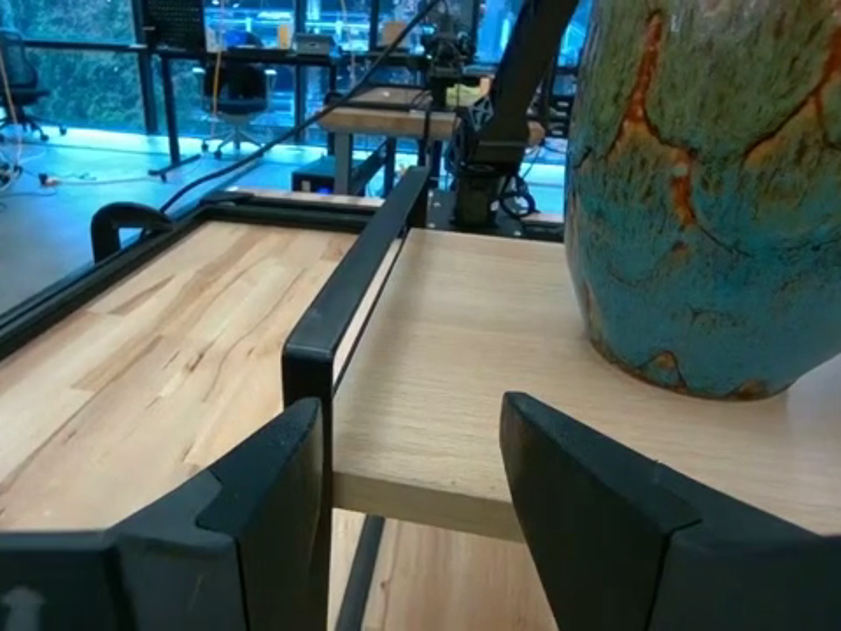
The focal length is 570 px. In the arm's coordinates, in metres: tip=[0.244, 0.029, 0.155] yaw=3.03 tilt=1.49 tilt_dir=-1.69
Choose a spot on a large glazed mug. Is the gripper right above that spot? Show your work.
Large glazed mug: pixel (738, 230)
Going straight down, the gripper lands: below the image
Gap right in the image ≈ 0.075 m
Gap up in the image ≈ 0.034 m
Image right, in the arm's axes = (cos(yaw), sin(yaw)) = (cos(3.03), sin(3.03)) = (-0.994, 0.111)
Image up, in the arm's axes = (-sin(yaw), cos(yaw)) = (-0.111, -0.994)
Move = gap right × image right + gap up × image up = 0.075 × (-0.994, 0.111) + 0.034 × (-0.111, -0.994) = (-0.078, -0.025) m
Goal = tip + move = (0.244, 0.029) + (-0.078, -0.025) = (0.166, 0.004) m
Distance to move = √((-0.078)² + (-0.025)²) = 0.082 m
Lined up (within 0.02 m)? 0.082 ≥ 0.02, so no
